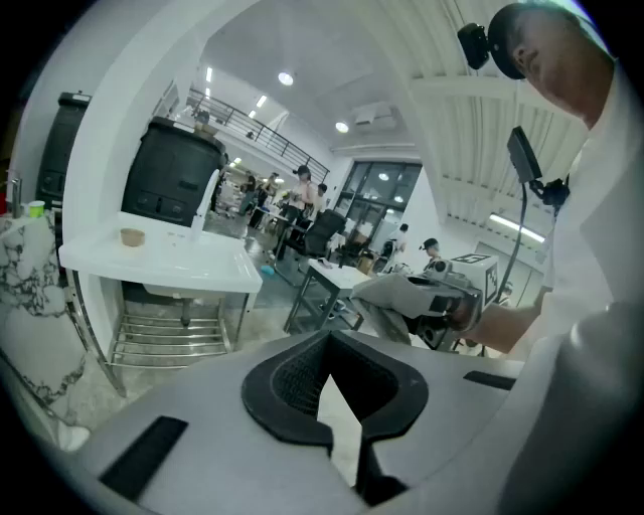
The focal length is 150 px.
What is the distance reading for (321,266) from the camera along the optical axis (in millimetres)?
1226

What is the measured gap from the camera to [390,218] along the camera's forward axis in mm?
4756

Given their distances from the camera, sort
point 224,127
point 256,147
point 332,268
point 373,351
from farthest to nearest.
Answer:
point 256,147
point 224,127
point 332,268
point 373,351

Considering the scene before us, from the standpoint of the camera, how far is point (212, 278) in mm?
467

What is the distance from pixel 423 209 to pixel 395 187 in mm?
1424

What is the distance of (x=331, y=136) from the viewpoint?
5.13 metres

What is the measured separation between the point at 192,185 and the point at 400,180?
18.022ft

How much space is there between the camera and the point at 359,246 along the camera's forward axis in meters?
4.47

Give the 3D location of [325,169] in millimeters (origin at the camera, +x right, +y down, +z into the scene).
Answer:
(0, -3765, 6105)

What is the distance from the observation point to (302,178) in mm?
1999

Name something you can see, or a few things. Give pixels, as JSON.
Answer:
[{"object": "bowl", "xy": [132, 236]}]

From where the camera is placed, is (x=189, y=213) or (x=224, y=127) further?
(x=224, y=127)

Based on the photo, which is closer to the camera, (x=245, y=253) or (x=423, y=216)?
(x=245, y=253)

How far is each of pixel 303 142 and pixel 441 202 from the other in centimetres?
518.4

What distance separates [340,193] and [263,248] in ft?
16.05

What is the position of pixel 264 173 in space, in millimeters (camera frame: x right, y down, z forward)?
(-2094, -2834, 4653)

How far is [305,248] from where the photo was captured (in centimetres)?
171.4

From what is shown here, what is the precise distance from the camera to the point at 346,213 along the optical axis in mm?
6065
